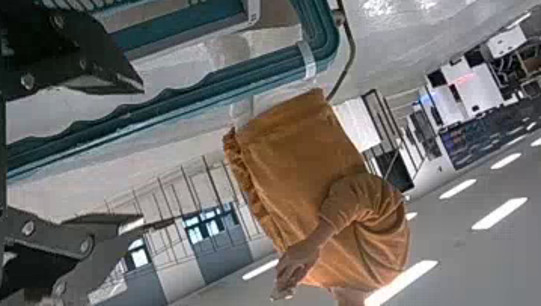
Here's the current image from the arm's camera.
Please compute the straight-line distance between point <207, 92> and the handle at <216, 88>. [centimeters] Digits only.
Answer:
0.4
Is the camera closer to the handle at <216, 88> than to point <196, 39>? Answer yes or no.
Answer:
Yes.
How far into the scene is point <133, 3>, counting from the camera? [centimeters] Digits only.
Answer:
30.8
